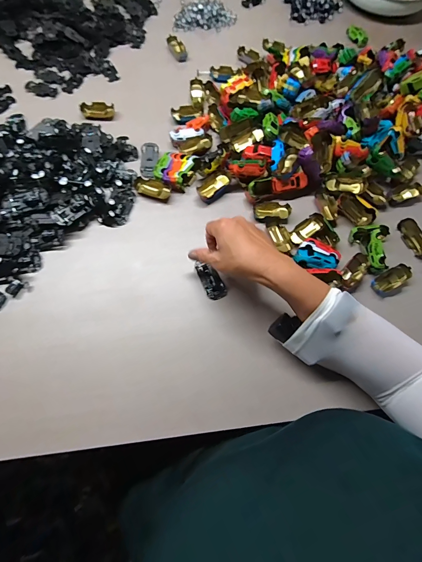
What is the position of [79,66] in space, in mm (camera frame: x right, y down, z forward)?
(-275, -451, 615)

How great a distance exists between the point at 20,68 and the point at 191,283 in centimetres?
59.9

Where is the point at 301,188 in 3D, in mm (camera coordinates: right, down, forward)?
(157, -160, 509)

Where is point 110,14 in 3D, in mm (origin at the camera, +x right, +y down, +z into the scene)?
(-228, -604, 664)

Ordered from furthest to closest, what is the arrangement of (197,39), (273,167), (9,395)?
(197,39), (273,167), (9,395)

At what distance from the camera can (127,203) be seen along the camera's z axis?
49.8cm

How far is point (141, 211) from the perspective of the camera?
50.1cm

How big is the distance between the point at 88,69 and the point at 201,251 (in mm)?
511

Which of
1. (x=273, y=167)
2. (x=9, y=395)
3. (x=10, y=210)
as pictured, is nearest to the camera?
(x=9, y=395)

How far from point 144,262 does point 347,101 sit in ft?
1.632

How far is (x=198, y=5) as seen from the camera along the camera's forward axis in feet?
2.218

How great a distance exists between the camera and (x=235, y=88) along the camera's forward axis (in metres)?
0.580

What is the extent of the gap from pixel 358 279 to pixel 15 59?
2.663 feet

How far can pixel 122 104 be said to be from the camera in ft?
1.935

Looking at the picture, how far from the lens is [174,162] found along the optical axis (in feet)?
1.665

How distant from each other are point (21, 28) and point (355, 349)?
0.905m

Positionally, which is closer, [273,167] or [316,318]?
[316,318]

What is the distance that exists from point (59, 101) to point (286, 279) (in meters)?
0.579

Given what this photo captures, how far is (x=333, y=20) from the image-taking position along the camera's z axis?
0.722m

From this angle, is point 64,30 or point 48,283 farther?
point 64,30

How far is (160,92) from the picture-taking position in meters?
0.600

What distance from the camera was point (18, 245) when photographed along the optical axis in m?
0.435

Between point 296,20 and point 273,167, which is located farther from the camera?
point 296,20
